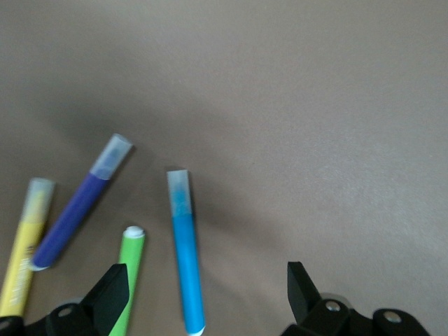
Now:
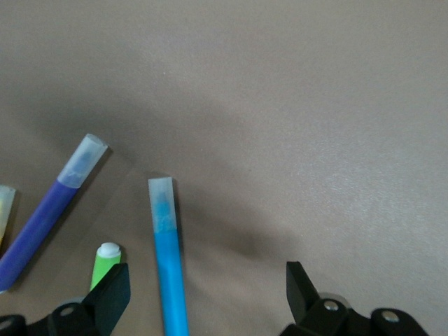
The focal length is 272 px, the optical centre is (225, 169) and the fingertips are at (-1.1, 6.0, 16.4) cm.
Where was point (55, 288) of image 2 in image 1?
[88, 265]
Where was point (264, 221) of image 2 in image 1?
[266, 207]
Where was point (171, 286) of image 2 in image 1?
[188, 264]
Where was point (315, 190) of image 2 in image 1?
[309, 180]
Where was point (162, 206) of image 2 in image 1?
[179, 194]
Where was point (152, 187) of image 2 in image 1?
[170, 178]
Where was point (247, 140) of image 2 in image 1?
[251, 137]
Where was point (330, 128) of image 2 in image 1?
[321, 127]
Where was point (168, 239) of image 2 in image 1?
[184, 222]
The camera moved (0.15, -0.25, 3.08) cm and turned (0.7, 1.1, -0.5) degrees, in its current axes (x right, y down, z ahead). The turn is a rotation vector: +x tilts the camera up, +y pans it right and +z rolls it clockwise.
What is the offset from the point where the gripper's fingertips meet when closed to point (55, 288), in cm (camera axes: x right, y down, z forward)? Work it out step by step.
In image 1: (88, 265)
Lens distortion: small
Without the rotation = (88, 265) rotated by (-0.7, -1.1, 0.5) degrees = (80, 268)
Disparity in x = 80 - 55 = 25 px
Pixels from centre = 80 - 225 = -145 px
Depth = (focal length * move right - pixels from centre * move ahead) / disparity = (272 * 0.15 - (-145) * 3.08) / 25 = (40.8 - (-446.6)) / 25 = 487.4 / 25 = 19.5 cm
Right of the camera ≈ -12.4 cm
Down from the camera ≈ 8.7 cm
From the fingertips = (right, down, depth) - fingertips = (-12.4, 8.7, 19.5) - (-1.1, 6.0, 16.4) = (-11.3, 2.7, 3.1) cm
Would the fingertips close on that exact spot? no
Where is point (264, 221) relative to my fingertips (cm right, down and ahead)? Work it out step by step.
In image 1: (266, 207)
Lens distortion: small, but there's too little parallax to triangulate reliably
Estimated depth ≈ 17.6 cm
Right of the camera = (x - centre x) * depth / focal length = (264 - 225) * 17.6 / 272 = 2.5 cm
Down from the camera = (y - centre y) * depth / focal length = (221 - 169) * 17.6 / 272 = 3.4 cm
From the fingertips = (right, down, depth) - fingertips = (2.5, 3.4, 17.6) - (-1.1, 6.0, 16.4) = (3.6, -2.6, 1.2) cm
Would the fingertips close on that exact spot? no
